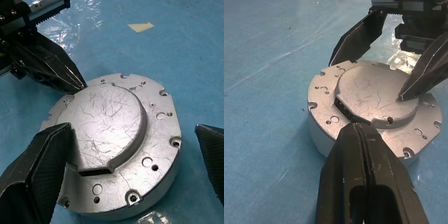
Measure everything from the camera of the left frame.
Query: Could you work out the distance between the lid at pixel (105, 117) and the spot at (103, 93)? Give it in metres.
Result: 0.018 m
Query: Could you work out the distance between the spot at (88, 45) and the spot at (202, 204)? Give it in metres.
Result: 0.213 m
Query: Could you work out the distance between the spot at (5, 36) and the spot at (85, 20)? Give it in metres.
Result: 0.179 m
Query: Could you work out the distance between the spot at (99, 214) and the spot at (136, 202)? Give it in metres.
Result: 0.017 m
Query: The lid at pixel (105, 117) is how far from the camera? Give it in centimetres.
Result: 10.2 cm
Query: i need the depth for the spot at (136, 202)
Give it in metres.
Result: 0.081 m
